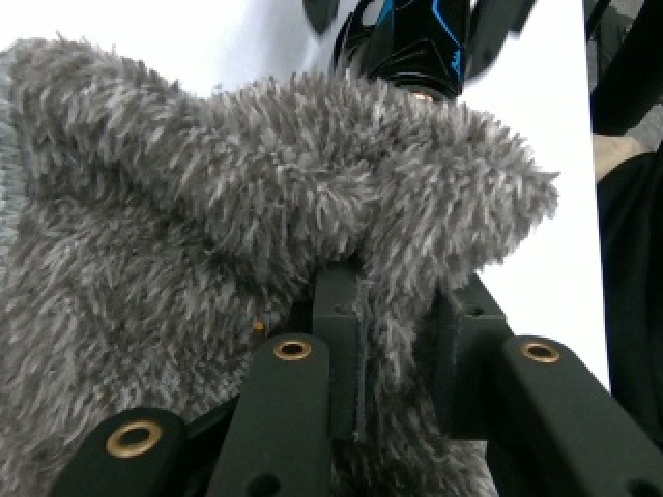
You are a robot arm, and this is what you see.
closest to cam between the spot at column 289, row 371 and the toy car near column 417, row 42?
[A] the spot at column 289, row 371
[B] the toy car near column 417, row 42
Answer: [A]
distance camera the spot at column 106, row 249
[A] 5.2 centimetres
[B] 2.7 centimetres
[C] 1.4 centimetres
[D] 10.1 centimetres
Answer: [D]
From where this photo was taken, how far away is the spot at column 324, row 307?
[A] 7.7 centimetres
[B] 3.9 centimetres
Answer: [A]
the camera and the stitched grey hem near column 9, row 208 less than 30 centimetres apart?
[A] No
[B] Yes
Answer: [B]
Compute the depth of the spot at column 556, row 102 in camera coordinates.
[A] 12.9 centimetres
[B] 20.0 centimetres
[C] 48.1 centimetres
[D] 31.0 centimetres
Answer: [B]
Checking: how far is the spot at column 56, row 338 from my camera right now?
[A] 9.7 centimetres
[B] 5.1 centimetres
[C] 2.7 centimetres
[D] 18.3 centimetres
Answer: [A]
